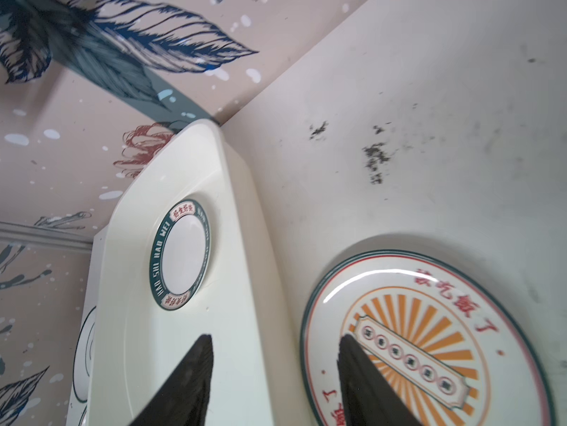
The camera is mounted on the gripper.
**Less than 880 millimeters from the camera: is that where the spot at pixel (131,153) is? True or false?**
True

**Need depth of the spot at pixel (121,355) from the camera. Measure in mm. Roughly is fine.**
377 millimeters

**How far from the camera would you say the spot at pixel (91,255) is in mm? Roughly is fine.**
704 millimeters

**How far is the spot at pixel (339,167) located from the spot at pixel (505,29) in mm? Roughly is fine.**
188 millimeters

